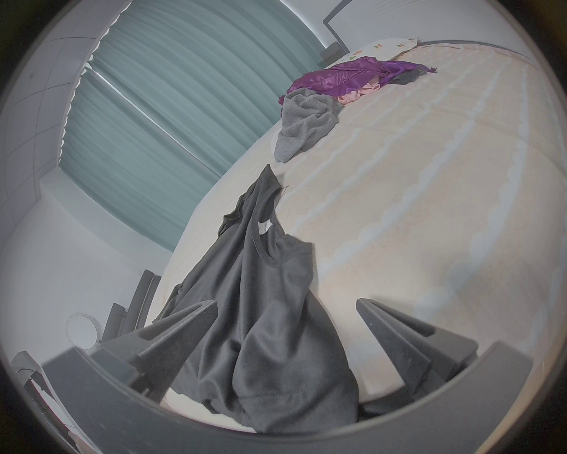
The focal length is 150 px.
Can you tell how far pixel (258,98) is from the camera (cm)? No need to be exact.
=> Approximately 114 cm.
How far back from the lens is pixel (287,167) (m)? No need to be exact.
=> Approximately 0.33 m.
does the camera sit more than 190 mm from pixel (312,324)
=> No.
